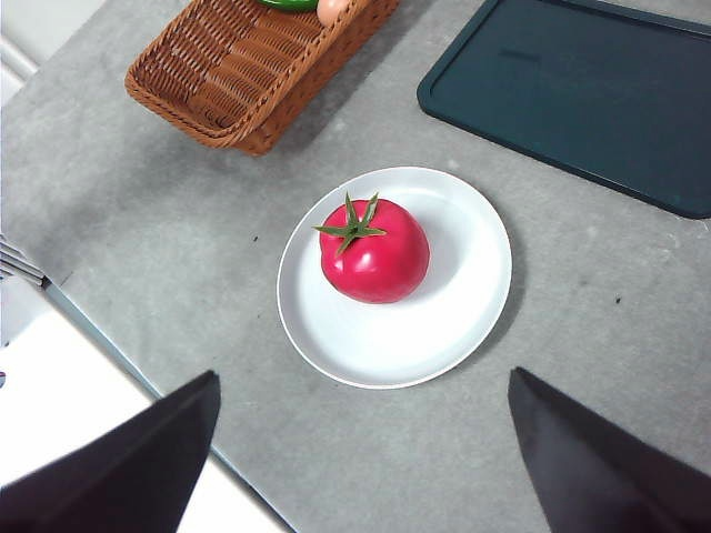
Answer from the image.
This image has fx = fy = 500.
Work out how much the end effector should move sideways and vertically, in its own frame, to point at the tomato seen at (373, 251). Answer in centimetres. The gripper should go 0.6 cm right and 4.3 cm down.
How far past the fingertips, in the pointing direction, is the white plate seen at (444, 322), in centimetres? Close to 22.5 cm.
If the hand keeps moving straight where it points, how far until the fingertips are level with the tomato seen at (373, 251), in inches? 8.6 in forward.
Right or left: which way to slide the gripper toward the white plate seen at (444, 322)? right
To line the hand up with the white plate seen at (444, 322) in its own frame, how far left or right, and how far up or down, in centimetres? You'd move 5.9 cm right and 10.1 cm down.
